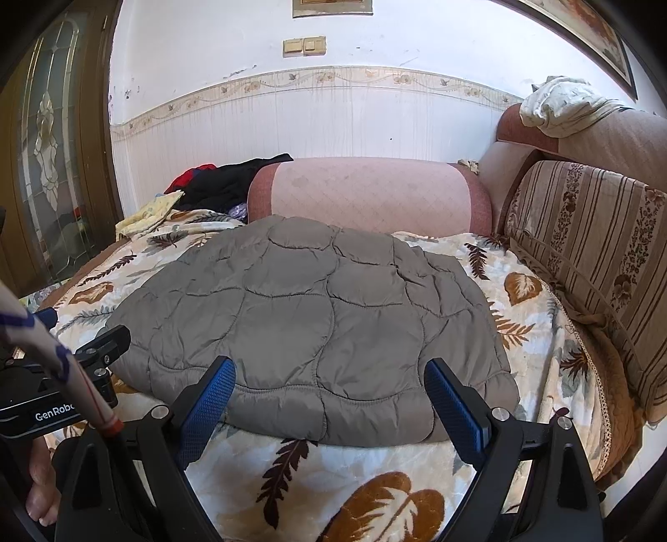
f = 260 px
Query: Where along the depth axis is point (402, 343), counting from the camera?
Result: About 23.8 cm
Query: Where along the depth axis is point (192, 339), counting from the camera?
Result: About 23.2 cm
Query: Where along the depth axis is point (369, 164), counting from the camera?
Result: About 75.6 cm
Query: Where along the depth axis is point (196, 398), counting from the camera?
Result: About 7.7 cm
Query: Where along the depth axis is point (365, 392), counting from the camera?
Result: About 20.7 cm
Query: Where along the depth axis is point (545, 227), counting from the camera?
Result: About 49.4 cm
